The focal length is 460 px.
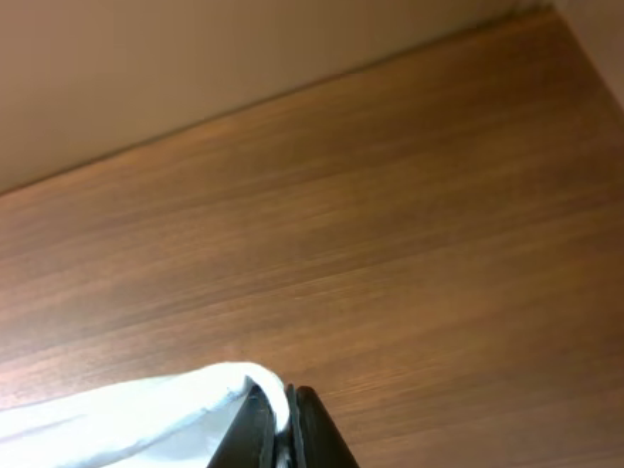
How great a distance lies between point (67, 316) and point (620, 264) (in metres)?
0.606

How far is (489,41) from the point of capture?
0.580 m

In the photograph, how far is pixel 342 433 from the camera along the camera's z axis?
1.480 feet

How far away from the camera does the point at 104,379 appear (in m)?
0.500

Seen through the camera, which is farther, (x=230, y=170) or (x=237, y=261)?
(x=230, y=170)

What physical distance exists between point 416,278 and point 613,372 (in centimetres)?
19.8

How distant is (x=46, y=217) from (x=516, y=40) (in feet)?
2.089

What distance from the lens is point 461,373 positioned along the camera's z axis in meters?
0.456

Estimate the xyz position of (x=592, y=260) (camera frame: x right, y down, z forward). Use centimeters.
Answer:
(28.3, 2.7, 47.7)

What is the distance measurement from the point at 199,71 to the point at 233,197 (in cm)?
14.9

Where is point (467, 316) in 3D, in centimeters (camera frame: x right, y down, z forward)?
(15.7, 8.5, 47.4)

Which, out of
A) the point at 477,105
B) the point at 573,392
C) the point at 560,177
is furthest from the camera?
the point at 477,105

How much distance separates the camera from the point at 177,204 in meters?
0.562

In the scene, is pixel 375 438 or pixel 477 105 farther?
pixel 477 105

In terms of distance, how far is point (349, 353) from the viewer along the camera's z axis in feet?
1.561

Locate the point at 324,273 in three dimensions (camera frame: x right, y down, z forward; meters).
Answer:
(0.013, 0.043, 0.508)

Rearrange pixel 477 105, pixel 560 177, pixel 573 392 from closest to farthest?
1. pixel 573 392
2. pixel 560 177
3. pixel 477 105

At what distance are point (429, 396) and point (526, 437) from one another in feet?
0.302

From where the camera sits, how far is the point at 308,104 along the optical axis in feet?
1.919

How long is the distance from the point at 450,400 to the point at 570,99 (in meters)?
0.366

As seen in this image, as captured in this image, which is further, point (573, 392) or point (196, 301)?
point (196, 301)

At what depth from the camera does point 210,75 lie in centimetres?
52.3

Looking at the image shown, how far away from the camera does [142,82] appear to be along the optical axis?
0.500 meters
